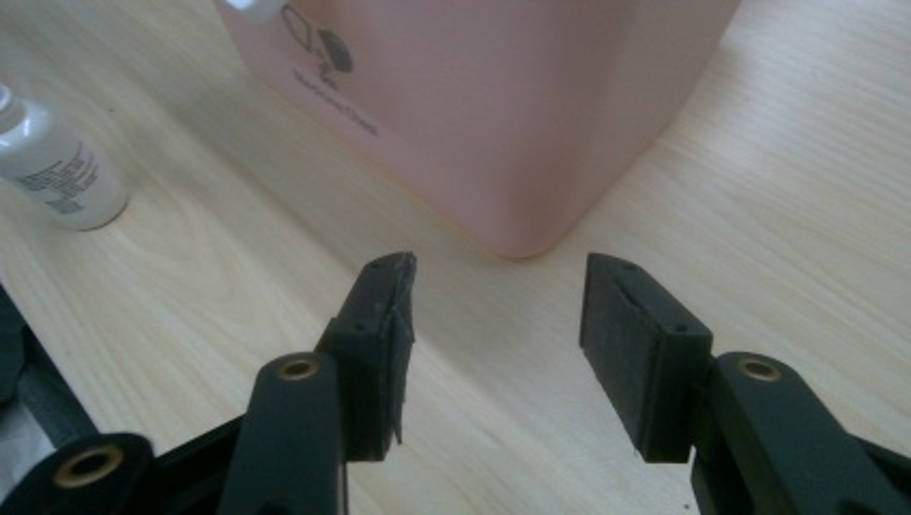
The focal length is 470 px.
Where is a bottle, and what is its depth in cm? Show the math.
Location: (48, 162)
Opposite edges: (26, 193), (75, 128)
Size in pixels = √((75 − 26)² + (193 − 128)²) = 81 px
Actual size ≈ 3.2 cm
Distance = focal length × actual size / size in pixels = 470 × 3.2 / 81 = 18.6 cm
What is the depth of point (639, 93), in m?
0.160
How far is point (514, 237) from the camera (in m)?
0.183
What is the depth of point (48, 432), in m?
0.252
